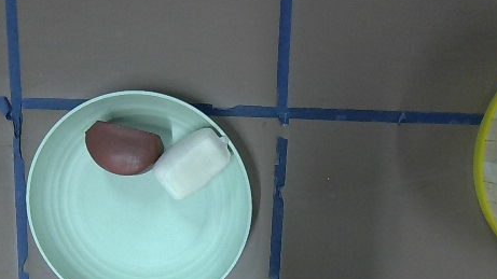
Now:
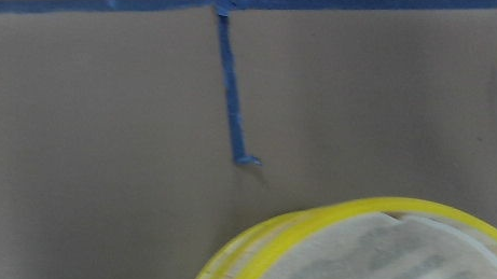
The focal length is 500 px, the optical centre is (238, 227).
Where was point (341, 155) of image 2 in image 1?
out of view
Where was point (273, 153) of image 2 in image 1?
out of view
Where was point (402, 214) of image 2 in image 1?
out of view
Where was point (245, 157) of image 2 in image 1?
out of view
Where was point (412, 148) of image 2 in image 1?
out of view
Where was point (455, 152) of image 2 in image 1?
out of view
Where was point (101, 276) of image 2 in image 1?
[441, 57]
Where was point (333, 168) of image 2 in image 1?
out of view
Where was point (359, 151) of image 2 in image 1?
out of view
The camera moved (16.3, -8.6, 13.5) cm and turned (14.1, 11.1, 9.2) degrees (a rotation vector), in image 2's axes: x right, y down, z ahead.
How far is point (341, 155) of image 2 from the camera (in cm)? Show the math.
Same point in image 1: out of view, so can't triangulate
Estimated depth ≈ 37.8 cm
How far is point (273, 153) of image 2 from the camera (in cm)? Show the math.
Same point in image 1: out of view, so can't triangulate
Estimated depth ≈ 36.9 cm
